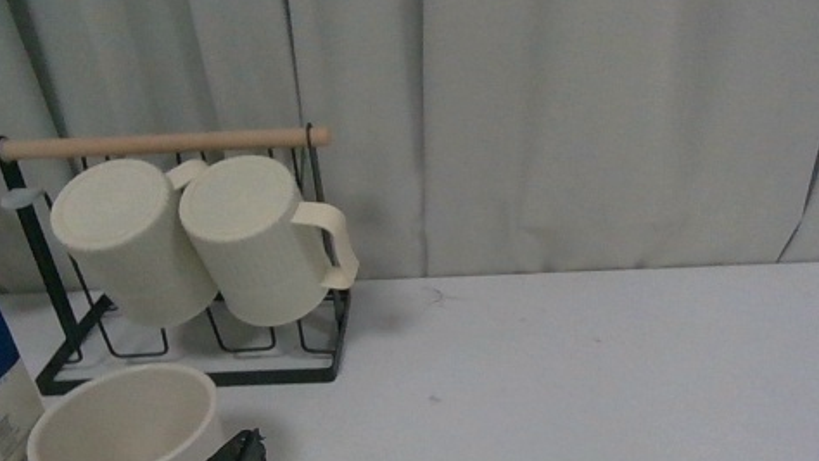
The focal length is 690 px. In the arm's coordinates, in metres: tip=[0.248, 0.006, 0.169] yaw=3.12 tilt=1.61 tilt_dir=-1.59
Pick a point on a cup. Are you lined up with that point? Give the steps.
Cup: at (254, 232)
Where the gripper would land if lowered straight down: below the image
Offset right in the image ~ -0.139 m
Offset up in the image ~ 0.308 m
Image right, in the arm's axes = (cos(yaw), sin(yaw)) = (cos(3.12), sin(3.12)) = (-1.000, 0.022)
Image up, in the arm's axes = (-sin(yaw), cos(yaw)) = (-0.022, -1.000)
Move = offset right * image right + offset up * image up = -0.139 * (-1.000, 0.022) + 0.308 * (-0.022, -1.000) = (0.132, -0.311) m
Goal = tip + move = (0.248, 0.006) + (0.132, -0.311) = (0.380, -0.305) m
Distance to move = sqrt(0.132**2 + (-0.311)**2) = 0.338 m
Lined up (within 0.02 m)? 0.338 >= 0.02, so no
